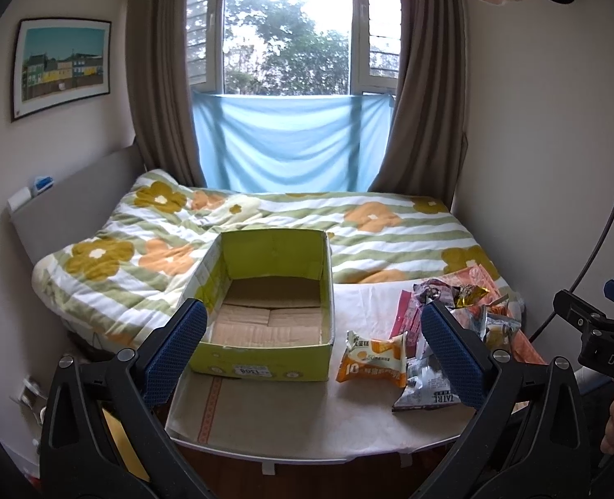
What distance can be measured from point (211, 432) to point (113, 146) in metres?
1.603

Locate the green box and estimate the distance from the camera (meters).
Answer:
(270, 302), 0.584 meters

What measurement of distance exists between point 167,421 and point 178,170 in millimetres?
1508

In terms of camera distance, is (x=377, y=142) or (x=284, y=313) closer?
(x=284, y=313)

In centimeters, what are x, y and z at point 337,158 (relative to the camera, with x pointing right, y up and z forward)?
(19.8, 59.4, 159.2)

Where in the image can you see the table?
(273, 422)

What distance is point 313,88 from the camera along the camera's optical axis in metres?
1.428

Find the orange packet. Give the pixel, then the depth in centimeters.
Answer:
(373,362), 39.0 centimeters

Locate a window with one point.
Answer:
(290, 38)

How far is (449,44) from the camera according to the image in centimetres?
96.1

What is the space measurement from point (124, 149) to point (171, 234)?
75.8cm

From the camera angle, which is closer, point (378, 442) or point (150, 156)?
point (378, 442)

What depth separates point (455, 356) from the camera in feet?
0.287

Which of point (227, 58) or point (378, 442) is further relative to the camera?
point (227, 58)

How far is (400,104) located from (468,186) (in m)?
0.668

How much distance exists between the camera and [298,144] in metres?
1.541

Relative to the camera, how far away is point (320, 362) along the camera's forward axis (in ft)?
1.187

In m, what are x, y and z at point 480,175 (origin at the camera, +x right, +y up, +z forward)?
(1.015, 0.415, 1.186)

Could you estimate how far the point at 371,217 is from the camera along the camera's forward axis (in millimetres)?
1314

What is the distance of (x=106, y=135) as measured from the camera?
3.456 feet

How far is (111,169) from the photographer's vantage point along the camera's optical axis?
1113 millimetres
